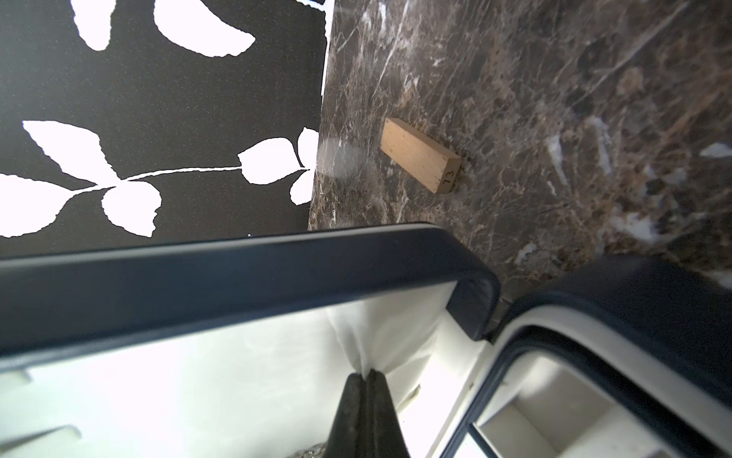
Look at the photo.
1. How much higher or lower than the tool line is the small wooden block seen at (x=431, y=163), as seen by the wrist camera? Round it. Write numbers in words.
Up by five centimetres
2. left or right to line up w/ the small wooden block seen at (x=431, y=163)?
Right
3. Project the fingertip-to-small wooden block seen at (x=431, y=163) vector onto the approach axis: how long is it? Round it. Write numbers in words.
Eleven centimetres
